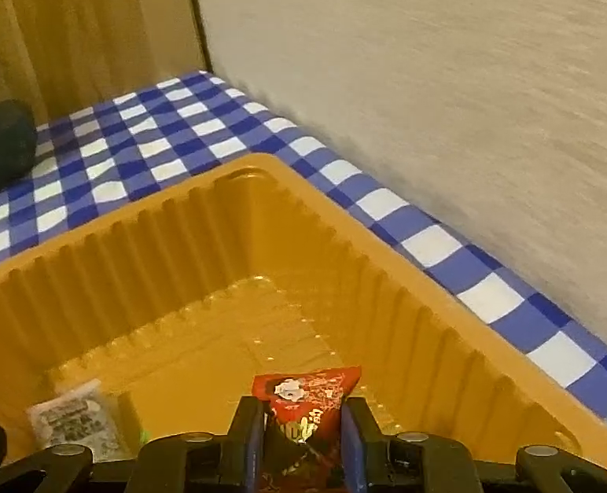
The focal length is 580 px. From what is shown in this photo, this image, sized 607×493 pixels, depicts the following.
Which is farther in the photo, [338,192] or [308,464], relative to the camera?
[338,192]

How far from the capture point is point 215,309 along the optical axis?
343 mm

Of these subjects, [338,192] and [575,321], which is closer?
[575,321]

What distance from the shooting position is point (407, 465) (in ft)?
0.316

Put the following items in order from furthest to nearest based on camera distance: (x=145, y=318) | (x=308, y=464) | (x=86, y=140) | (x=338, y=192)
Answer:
(x=86, y=140), (x=338, y=192), (x=145, y=318), (x=308, y=464)

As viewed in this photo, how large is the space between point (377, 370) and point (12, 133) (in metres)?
0.437

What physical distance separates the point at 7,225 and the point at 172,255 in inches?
9.21

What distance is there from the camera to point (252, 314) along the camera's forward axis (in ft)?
1.098

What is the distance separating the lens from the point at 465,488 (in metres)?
0.076

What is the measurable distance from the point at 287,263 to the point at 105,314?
0.361 ft

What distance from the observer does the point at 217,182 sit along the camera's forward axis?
0.340 meters

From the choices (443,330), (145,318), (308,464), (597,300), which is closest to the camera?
(308,464)

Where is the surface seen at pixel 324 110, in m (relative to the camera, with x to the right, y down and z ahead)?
(0.017, -0.112, 0.478)

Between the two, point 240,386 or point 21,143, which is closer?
point 240,386

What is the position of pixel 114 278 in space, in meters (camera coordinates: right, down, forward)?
(-0.108, 0.018, 0.326)

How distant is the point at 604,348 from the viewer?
0.268 meters

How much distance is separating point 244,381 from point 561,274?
17.7cm

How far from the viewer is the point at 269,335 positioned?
0.319 m

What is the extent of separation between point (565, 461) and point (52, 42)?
2.182 ft

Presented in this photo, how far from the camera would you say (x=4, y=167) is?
0.520 meters

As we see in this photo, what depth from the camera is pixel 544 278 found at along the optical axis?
0.307 metres

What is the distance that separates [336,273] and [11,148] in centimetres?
39.7

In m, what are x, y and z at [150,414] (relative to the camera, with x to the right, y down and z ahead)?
(-0.078, 0.086, 0.287)
